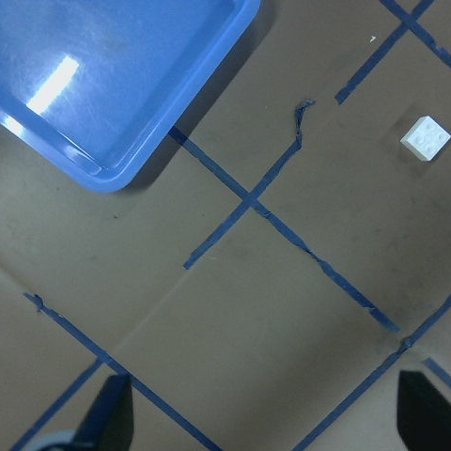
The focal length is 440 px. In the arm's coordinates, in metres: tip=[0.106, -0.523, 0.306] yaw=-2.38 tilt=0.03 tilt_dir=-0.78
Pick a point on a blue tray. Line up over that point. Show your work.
Blue tray: pixel (91, 80)
Spot straight below the gripper: (242, 255)
Offset right in the picture ≈ -0.152 m
Offset up in the picture ≈ 0.187 m
Picture right, in the arm's axes = (cos(yaw), sin(yaw)) = (cos(-2.38), sin(-2.38)) = (-0.724, -0.690)
Picture up, in the arm's axes = (-sin(yaw), cos(yaw)) = (0.690, -0.724)
Move = offset right × picture right + offset up × picture up = -0.152 × (-0.724, -0.690) + 0.187 × (0.690, -0.724) = (0.239, -0.031) m
Goal = tip + move = (0.106, -0.523) + (0.239, -0.031) = (0.345, -0.554) m
Length of the move = √(0.239² + (-0.031)²) = 0.241 m
Lined up before the move (within 0.02 m)? 0.241 ≥ 0.02, so no
